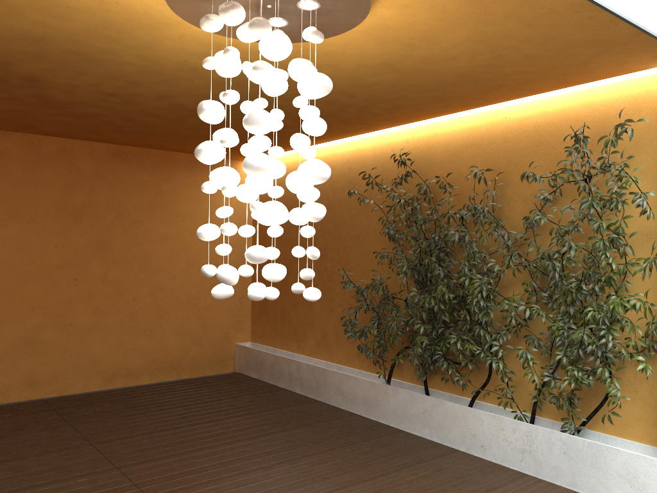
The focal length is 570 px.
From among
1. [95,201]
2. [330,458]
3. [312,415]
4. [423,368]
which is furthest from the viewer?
[95,201]

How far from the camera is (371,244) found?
6.23m

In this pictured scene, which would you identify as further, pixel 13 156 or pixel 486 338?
pixel 13 156

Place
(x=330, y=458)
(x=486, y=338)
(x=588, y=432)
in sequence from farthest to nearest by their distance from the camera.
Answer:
(x=486, y=338) → (x=330, y=458) → (x=588, y=432)

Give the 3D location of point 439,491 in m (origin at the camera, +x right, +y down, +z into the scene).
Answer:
(0.80, 1.76, 4.09)

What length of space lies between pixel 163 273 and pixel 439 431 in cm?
409

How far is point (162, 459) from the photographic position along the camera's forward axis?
4.64 metres

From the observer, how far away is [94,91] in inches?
182

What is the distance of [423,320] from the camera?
5403 millimetres

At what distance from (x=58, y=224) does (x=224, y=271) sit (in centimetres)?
489

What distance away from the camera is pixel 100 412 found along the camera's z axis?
19.5 ft

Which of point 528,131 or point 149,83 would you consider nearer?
point 149,83

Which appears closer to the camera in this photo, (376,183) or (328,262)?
(376,183)

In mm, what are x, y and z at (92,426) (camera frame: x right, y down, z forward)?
(-2269, 1727, 5460)

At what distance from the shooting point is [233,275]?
2.53 m

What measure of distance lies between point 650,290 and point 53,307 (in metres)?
6.03

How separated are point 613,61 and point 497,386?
2610mm

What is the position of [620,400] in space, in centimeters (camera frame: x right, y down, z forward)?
(212, 112, 413)

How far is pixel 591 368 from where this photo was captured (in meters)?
4.01

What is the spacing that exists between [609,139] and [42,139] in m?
5.82

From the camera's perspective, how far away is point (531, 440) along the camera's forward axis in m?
4.41

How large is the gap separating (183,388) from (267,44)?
5.35m

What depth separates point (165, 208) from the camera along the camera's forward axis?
24.3 feet
